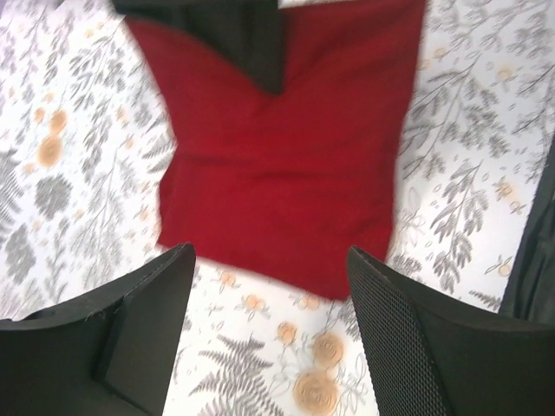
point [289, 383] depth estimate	12.1 inches
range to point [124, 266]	15.0 inches
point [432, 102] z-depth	11.6 inches
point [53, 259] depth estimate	16.4 inches
